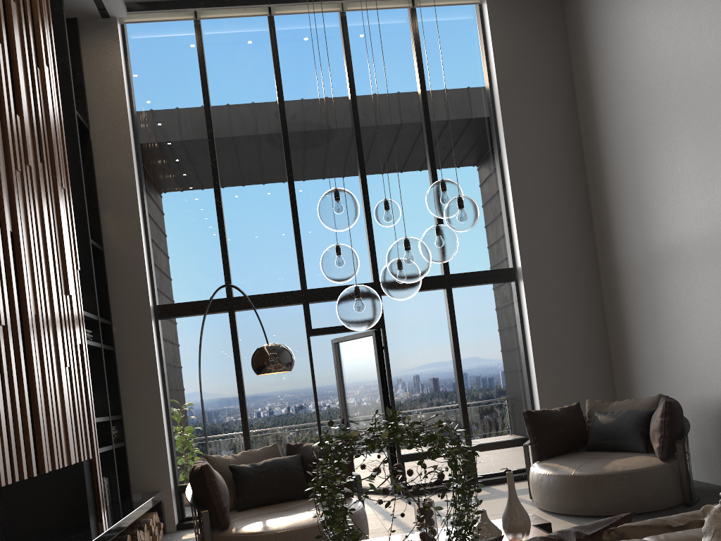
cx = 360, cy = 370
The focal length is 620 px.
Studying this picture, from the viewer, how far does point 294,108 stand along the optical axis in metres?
7.34

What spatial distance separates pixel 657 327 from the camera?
636cm

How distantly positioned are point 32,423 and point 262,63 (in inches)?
207

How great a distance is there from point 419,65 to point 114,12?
3496 millimetres

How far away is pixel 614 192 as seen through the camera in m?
6.86

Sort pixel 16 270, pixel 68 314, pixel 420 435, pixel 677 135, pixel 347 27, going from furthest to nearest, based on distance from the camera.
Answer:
1. pixel 347 27
2. pixel 677 135
3. pixel 68 314
4. pixel 16 270
5. pixel 420 435

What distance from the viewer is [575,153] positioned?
7.41m

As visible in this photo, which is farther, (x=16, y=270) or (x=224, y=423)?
(x=224, y=423)

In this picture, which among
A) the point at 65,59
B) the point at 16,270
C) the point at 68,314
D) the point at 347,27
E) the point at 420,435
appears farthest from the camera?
the point at 347,27

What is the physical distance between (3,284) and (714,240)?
5.57 m

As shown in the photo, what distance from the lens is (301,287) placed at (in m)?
7.16

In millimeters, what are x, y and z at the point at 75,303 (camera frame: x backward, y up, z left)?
(-5144, 564, 2377)

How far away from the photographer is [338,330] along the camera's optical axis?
719 cm

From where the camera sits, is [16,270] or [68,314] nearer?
[16,270]

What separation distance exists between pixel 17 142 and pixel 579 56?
6141mm

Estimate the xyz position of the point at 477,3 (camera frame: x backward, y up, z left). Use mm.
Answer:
(-7480, 4452, -1423)

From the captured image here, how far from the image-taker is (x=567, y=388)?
7.29m

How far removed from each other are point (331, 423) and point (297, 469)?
419 cm

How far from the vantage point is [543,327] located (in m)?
7.28

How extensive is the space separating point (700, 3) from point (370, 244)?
3.80 metres

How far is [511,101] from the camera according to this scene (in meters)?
7.35

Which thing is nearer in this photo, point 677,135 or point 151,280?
point 677,135

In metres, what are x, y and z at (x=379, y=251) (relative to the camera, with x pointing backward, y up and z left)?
(-7.38, 1.43, -0.23)
